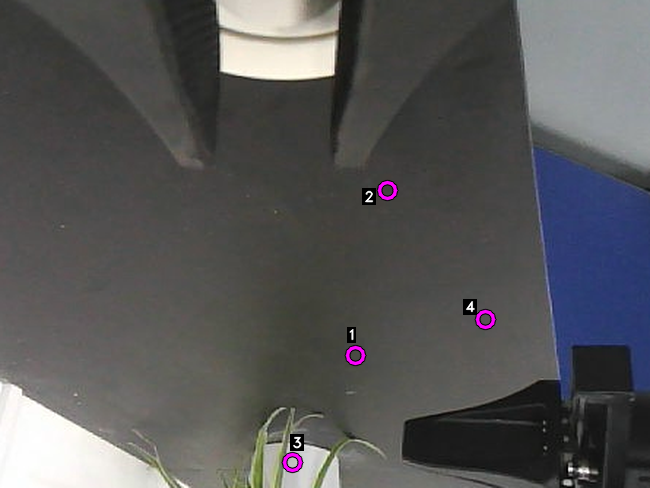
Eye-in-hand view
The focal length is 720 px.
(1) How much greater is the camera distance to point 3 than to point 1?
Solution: About 27.7 centimetres further away.
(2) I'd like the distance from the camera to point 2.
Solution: Maybe 56.8 centimetres.
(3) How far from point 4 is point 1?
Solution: Roughly 16.7 centimetres in a straight line.
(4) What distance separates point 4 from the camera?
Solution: That's 73.6 centimetres.
